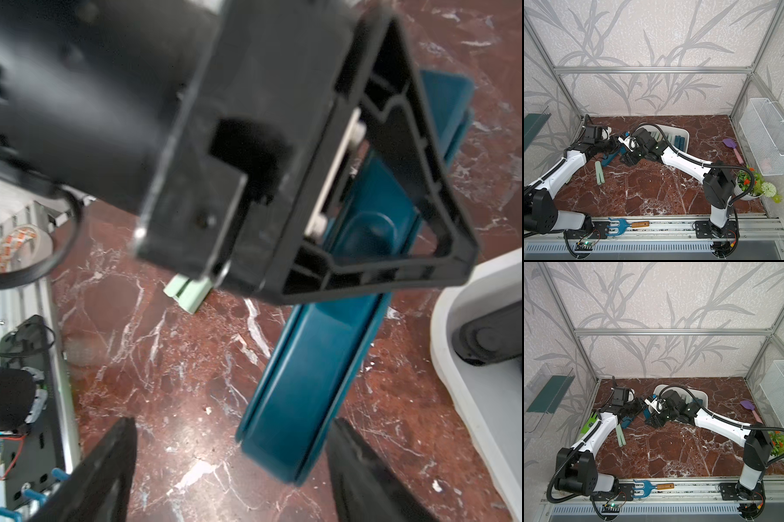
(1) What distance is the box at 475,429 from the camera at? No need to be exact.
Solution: 17 centimetres
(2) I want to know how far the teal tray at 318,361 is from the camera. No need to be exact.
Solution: 10 centimetres
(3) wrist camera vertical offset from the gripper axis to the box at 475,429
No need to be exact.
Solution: down: 7 centimetres
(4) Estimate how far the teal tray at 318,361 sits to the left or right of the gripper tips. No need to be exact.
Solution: right: 3 centimetres
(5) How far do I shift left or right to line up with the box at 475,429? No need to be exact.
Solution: right: 14 centimetres
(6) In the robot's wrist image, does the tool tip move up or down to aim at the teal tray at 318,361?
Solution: up
